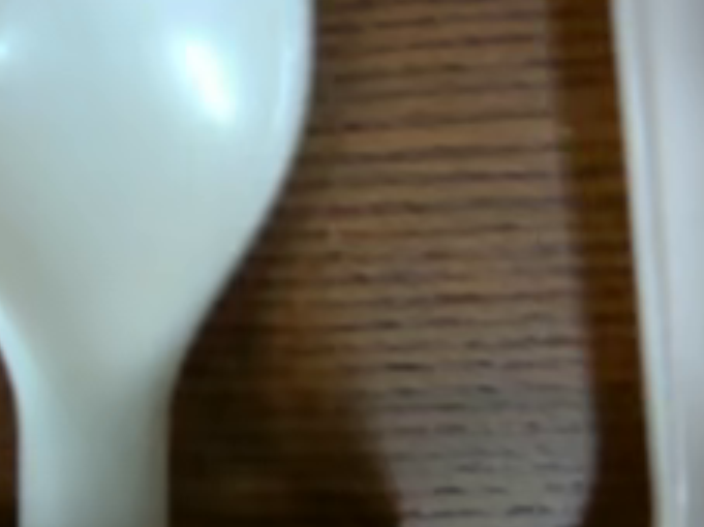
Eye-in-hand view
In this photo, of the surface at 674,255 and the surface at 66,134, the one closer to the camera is the surface at 66,134.
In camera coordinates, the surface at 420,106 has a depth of nine centimetres.
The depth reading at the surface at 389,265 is nine centimetres.
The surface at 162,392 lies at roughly eight centimetres from the camera.
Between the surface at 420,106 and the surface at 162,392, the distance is three centimetres.
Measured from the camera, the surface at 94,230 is eight centimetres away.
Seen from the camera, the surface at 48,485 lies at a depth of eight centimetres.
